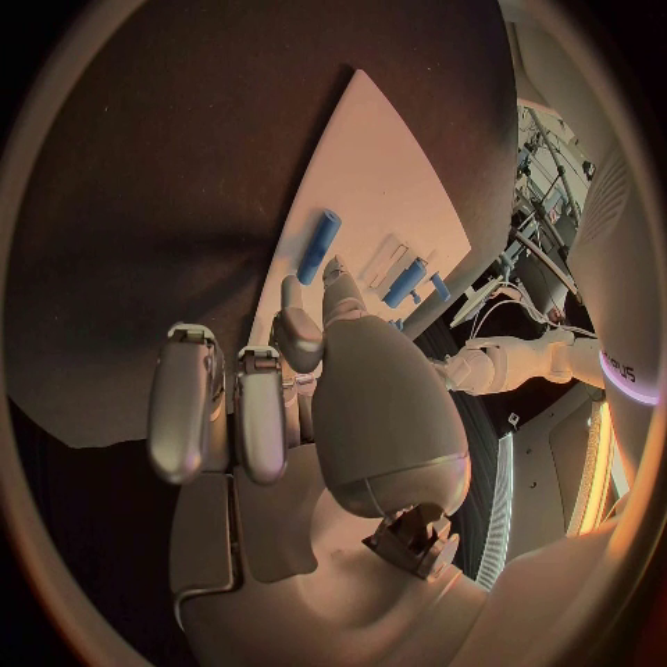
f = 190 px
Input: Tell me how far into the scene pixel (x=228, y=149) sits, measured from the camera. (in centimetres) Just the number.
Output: 6.8
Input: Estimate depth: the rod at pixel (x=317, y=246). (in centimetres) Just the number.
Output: 12.6
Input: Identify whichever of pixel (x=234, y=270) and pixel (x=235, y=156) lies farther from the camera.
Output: pixel (x=234, y=270)
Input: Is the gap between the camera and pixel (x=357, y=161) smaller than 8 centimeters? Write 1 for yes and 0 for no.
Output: 0
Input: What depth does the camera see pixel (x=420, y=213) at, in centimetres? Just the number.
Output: 16.5
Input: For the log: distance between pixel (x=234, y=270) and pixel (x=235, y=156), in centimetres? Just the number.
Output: 6.8
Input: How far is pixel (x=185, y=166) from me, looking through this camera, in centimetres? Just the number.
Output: 6.1
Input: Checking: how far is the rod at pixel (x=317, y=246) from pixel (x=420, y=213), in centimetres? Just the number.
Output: 12.2
